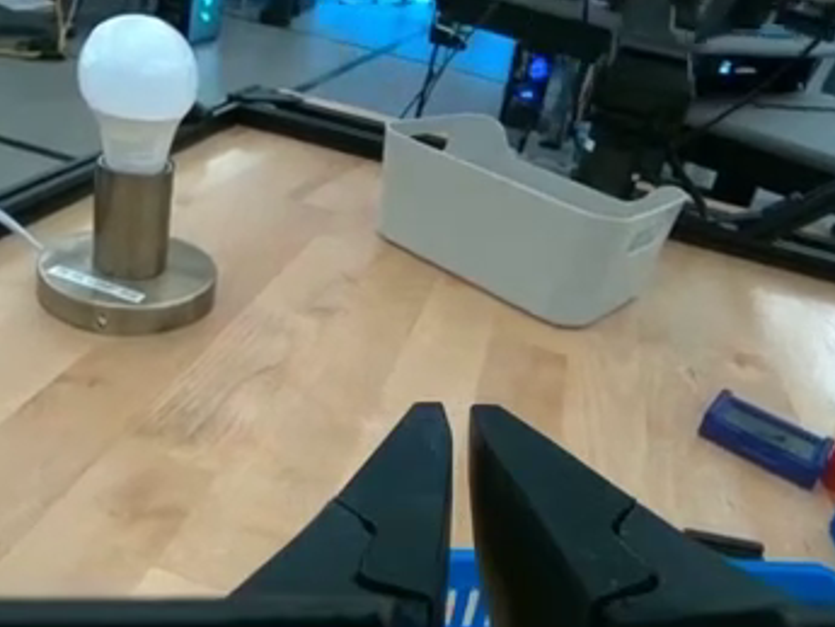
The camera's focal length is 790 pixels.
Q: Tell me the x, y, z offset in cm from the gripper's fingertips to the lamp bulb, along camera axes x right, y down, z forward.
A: [-12.9, -12.8, 27.1]
